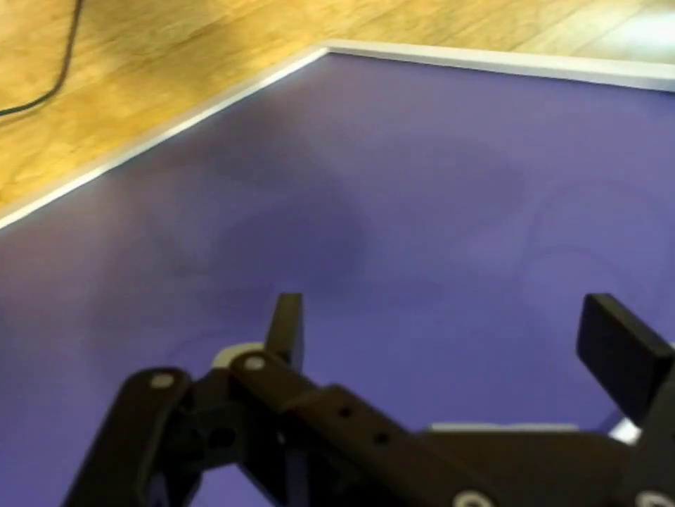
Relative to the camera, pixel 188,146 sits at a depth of 99.6 cm.
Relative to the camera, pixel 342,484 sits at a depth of 8.5 cm.
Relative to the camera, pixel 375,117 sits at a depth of 81.6 cm.
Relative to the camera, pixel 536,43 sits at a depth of 162.6 cm.
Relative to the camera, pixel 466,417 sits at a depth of 34.2 cm.
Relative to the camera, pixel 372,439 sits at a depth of 8.5 cm.
